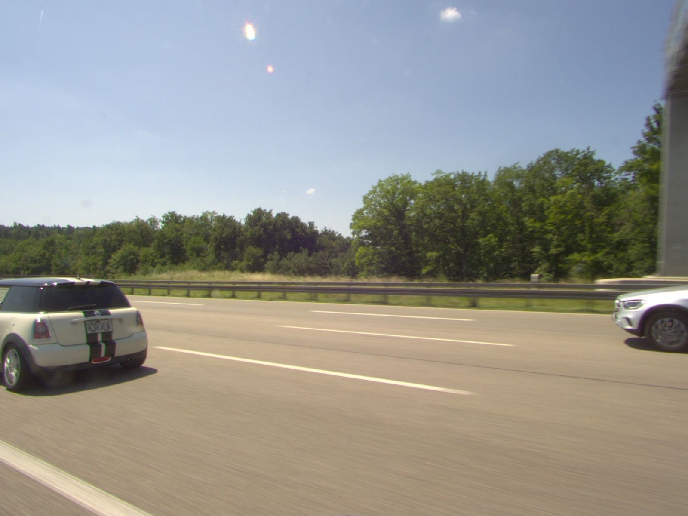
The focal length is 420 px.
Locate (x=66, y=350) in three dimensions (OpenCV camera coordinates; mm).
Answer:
(-3002, 962, 4580)

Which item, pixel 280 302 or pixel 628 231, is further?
pixel 628 231

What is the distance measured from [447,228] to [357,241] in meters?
16.4

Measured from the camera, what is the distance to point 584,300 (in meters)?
14.5

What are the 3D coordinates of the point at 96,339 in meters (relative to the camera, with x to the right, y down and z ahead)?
(-2.76, 0.88, 4.71)

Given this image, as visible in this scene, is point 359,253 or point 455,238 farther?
point 359,253

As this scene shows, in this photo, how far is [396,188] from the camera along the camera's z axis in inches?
2360

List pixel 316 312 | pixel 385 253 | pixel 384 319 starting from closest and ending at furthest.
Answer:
pixel 384 319, pixel 316 312, pixel 385 253

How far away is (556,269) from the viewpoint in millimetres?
50611

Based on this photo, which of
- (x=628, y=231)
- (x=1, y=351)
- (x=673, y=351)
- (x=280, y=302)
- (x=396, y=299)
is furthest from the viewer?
(x=628, y=231)

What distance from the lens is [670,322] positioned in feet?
25.1

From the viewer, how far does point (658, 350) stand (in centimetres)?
787

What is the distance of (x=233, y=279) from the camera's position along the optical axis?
29671 mm

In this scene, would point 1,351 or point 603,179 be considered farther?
point 603,179

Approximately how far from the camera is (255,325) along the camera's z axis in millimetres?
11671

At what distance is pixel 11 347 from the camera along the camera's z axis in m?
5.39

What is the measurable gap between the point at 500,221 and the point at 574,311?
42175 mm

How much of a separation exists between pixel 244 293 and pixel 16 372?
2187 cm

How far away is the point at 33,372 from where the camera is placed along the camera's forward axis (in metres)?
5.04

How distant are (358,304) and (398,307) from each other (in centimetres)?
216

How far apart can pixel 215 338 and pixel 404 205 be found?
5303 cm

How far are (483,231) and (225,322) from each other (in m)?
48.3

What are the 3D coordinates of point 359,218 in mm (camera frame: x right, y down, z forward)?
(2523, -6167, 69050)
